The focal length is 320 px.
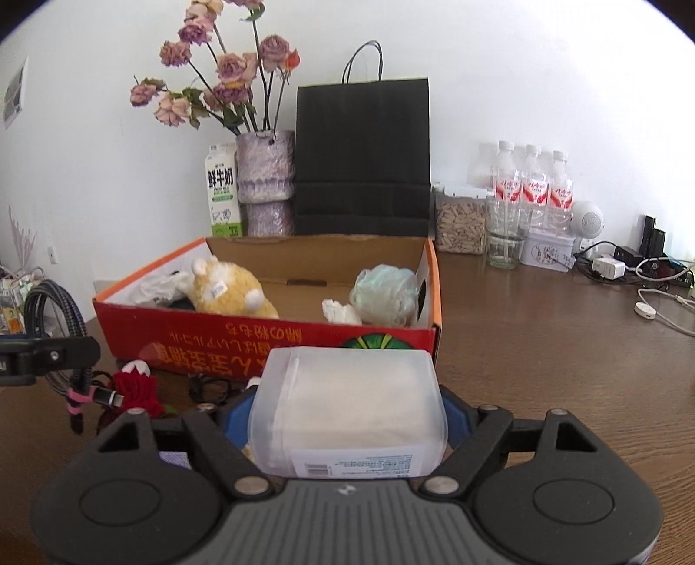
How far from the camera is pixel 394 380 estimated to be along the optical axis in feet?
0.388

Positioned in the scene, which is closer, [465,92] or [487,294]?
[487,294]

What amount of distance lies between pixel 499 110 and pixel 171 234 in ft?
3.011

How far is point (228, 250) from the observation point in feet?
1.500

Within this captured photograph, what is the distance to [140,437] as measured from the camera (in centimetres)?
6.6

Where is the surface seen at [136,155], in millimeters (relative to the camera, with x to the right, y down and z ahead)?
(-652, -486, 747)

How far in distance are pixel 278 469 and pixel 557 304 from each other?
42.7cm

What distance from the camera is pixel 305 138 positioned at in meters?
0.550

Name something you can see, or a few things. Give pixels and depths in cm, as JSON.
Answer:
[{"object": "yellow plush", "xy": [230, 291], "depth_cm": 23.0}, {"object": "translucent plastic box", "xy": [348, 417], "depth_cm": 10.4}, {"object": "red cardboard box", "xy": [261, 339], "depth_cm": 22.5}, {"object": "pale green roll", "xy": [382, 296], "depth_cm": 31.0}]

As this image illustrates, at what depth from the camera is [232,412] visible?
101mm

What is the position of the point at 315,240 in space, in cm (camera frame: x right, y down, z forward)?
(-4.3, -9.7, 42.3)

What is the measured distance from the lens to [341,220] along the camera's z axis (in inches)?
23.64

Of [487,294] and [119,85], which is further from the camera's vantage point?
[119,85]

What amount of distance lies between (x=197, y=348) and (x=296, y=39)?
0.713 m

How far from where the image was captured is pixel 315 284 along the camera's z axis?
1.464 feet

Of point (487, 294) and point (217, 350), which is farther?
point (487, 294)

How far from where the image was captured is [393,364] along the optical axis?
125mm

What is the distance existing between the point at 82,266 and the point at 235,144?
38.50 inches
